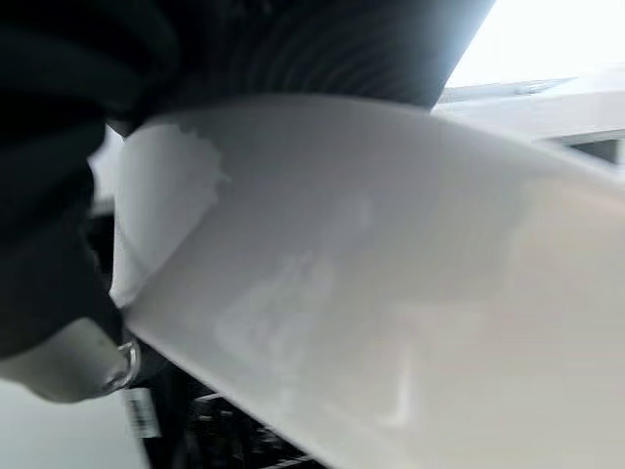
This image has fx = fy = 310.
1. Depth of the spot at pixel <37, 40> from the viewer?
In this image, the depth of the spot at pixel <37, 40> is roughly 3.4 cm.
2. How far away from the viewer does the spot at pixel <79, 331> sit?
From the lens, the spot at pixel <79, 331> is about 6.4 cm away.
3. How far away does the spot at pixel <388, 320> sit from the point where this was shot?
The spot at pixel <388, 320> appears at a camera distance of 6.3 cm.
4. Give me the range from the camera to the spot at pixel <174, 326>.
The estimated depth of the spot at pixel <174, 326> from the camera is 7.3 cm.
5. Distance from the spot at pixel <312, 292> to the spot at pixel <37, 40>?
The spot at pixel <37, 40> and the spot at pixel <312, 292> sit about 5.7 cm from each other.
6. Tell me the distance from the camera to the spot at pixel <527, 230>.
The spot at pixel <527, 230> lies at roughly 7.0 cm from the camera.
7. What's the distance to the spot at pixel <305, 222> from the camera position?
Seen from the camera, the spot at pixel <305, 222> lies at a depth of 6.8 cm.
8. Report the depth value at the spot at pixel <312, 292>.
In camera coordinates, the spot at pixel <312, 292> has a depth of 6.8 cm.
